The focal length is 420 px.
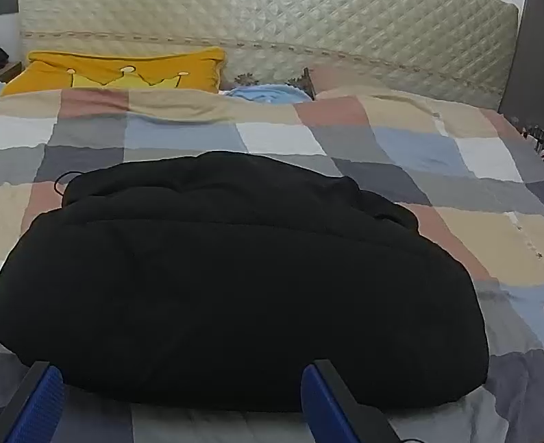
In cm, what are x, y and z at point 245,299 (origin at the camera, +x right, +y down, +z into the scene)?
(-2.2, 6.7, 36.0)

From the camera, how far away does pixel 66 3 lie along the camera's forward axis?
1.118 meters

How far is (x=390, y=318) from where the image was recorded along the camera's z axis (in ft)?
1.303

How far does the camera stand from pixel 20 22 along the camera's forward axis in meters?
1.122

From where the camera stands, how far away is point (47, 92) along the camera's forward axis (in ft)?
3.122

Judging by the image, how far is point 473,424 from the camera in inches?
16.66

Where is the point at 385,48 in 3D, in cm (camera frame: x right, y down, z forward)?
(40.1, -57.5, 129.8)

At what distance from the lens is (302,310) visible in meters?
0.370

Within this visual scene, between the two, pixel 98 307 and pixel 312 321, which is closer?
pixel 98 307

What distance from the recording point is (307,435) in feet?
1.278

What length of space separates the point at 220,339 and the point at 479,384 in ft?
1.020

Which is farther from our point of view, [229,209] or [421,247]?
[421,247]

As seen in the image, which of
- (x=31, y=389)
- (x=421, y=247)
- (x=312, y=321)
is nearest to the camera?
(x=31, y=389)

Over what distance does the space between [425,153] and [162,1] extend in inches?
35.20

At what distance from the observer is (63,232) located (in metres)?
0.364

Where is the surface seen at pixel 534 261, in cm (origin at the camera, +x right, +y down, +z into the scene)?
(56.8, 7.0, 77.1)

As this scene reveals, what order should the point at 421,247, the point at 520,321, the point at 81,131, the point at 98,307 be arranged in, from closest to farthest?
the point at 98,307, the point at 421,247, the point at 520,321, the point at 81,131

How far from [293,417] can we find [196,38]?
3.871 feet

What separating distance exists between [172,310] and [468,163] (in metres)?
0.990

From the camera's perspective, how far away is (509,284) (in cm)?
67.9

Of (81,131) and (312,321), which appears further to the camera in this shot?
(81,131)

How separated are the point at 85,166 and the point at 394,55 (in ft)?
3.496

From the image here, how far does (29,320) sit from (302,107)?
3.175 ft
